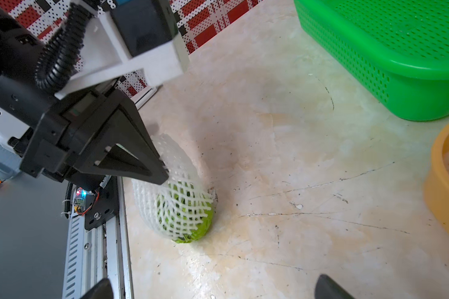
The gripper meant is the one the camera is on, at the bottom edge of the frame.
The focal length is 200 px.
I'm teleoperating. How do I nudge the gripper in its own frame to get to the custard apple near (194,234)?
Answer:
2.0 cm to the left, then 9.1 cm down, then 13.9 cm forward
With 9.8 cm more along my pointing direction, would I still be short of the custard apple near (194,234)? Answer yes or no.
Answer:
Yes
